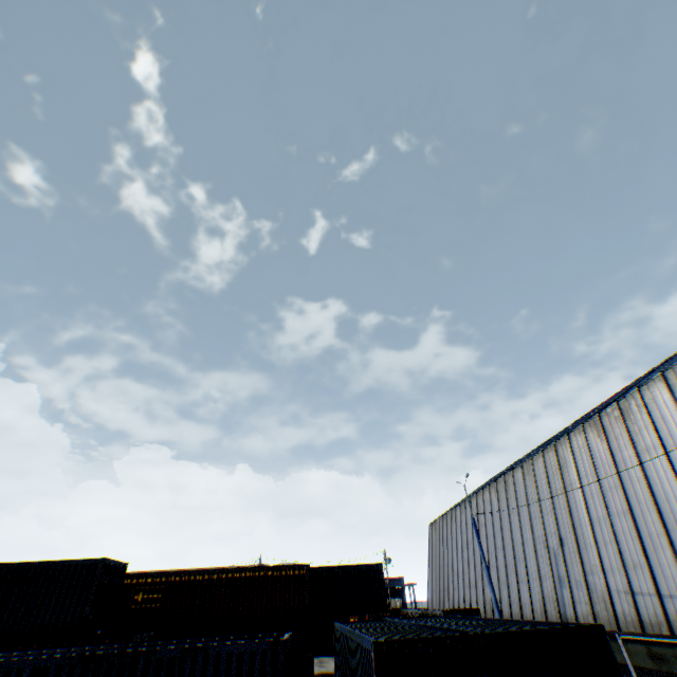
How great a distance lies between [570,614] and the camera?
61.0 ft

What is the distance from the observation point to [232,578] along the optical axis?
22500mm

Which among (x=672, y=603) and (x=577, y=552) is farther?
(x=577, y=552)

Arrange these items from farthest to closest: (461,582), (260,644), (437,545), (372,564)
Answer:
(437,545), (461,582), (372,564), (260,644)

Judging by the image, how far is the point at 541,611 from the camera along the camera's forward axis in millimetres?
20922

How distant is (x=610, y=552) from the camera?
1680 cm

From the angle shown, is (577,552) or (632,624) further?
(577,552)

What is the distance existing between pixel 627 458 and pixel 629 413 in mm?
2256

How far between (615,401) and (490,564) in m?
17.5

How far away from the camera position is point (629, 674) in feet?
48.9

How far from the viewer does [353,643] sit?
33.2 feet

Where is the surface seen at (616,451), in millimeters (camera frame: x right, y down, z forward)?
(14471, 5871, 17641)

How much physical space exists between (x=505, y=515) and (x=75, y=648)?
2752cm

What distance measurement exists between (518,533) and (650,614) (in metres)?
10.8

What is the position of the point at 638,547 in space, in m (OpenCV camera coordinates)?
(13.67, 9.52, 15.43)

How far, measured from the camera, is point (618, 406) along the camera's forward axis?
18.0 m

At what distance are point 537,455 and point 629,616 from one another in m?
10.0

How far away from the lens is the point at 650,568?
579 inches

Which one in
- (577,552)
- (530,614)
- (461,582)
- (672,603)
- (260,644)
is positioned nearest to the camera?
(260,644)

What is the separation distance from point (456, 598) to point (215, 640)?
31165 mm

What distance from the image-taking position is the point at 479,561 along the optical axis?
2978 centimetres

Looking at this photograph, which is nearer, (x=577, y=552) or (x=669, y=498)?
(x=669, y=498)

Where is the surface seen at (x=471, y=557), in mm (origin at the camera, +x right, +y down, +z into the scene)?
(12348, 20416, 31484)
